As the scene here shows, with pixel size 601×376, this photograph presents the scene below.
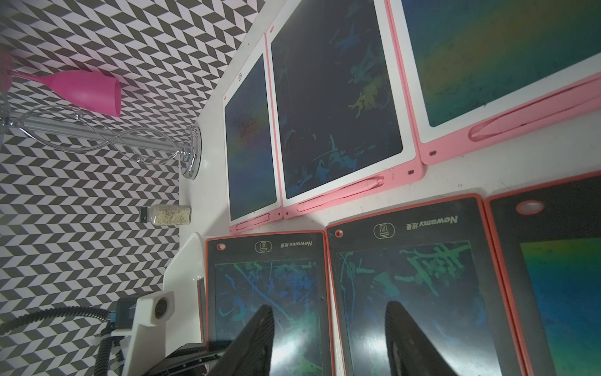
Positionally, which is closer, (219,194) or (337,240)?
(337,240)

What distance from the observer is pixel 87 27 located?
359 millimetres

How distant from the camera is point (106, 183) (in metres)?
0.665

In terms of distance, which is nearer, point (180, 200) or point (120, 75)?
point (120, 75)

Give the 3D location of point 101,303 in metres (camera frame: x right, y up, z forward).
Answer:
(-0.624, -0.304, 0.626)

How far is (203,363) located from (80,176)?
72.7 cm

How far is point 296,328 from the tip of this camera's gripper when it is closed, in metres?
0.160

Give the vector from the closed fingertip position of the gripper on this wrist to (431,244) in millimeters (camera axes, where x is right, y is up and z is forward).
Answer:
(91, 15, 62)

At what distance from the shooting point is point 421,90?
0.540 feet

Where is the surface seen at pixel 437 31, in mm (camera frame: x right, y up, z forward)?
(95, 114, 157)

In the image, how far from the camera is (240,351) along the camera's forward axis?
0.065 metres

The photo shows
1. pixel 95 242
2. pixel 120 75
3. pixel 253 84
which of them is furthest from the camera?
pixel 95 242

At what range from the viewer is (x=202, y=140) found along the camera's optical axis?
1.906 ft

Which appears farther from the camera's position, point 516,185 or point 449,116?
point 449,116

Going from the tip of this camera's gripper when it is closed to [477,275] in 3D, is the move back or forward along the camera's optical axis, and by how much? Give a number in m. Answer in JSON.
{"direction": "forward", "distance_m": 0.042}

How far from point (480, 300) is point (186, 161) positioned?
704 mm

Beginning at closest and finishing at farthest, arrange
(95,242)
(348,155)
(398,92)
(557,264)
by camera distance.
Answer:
(557,264), (398,92), (348,155), (95,242)

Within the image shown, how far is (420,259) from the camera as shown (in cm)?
16.3

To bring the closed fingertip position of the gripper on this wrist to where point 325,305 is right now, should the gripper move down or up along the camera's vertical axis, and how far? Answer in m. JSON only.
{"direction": "down", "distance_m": 0.060}

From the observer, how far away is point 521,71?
12.5cm

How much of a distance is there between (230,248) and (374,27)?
0.268m

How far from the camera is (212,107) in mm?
528

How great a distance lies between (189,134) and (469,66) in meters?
0.716

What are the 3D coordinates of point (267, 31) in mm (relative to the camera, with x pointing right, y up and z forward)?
(-67, 242, 336)

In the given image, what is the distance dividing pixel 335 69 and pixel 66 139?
829 millimetres

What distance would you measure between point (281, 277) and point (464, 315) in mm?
168

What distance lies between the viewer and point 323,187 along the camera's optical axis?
23.6cm
